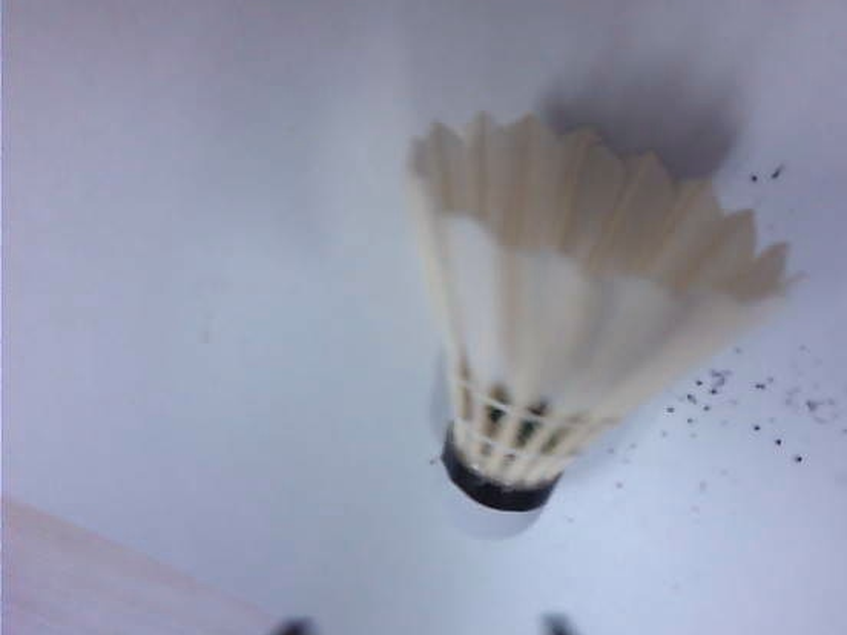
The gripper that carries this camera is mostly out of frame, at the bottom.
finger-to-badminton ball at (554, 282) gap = 2.1 inches.
